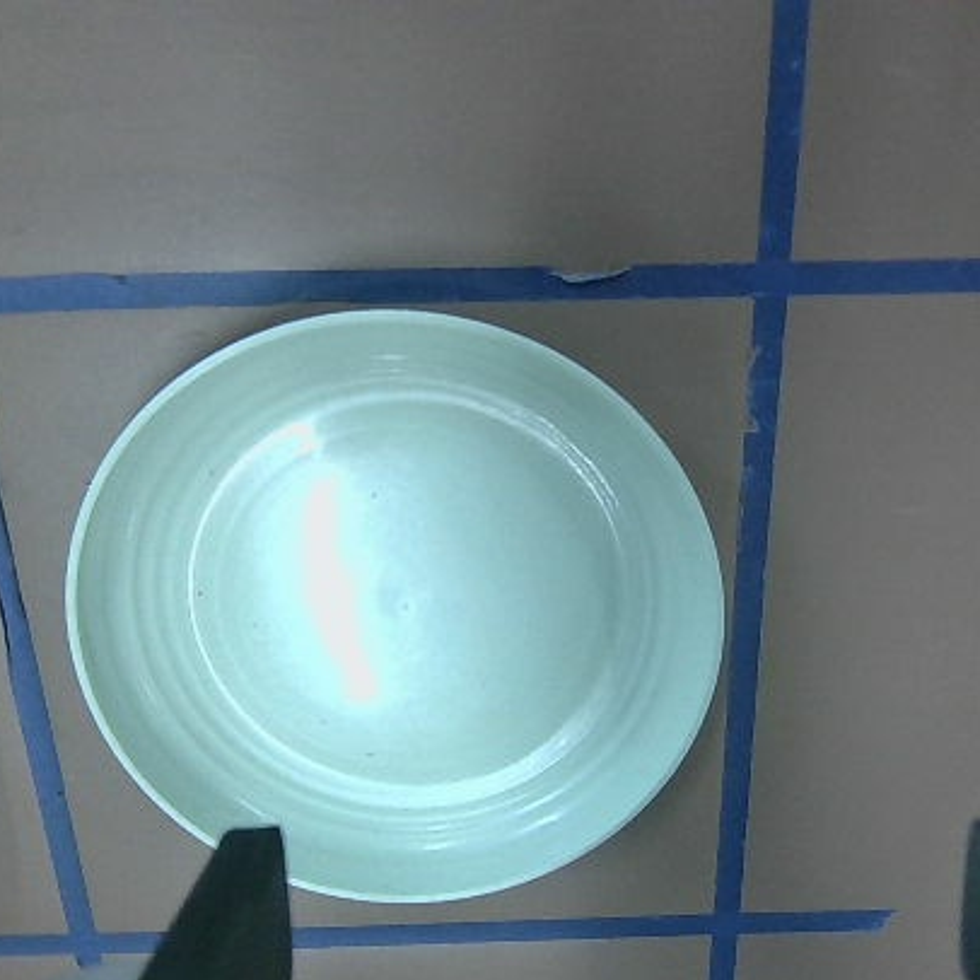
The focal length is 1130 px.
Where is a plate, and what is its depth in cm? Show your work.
Location: (397, 578)
Endpoints: (66, 605), (722, 605)
Size in pixels = 722 − 66 = 656 px
Real size ≈ 19.5 cm
Depth = focal length × real size / size in pixels = 1130 × 19.5 / 656 = 33.6 cm
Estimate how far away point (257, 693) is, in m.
0.37
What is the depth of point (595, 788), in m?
0.38
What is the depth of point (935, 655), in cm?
37.7
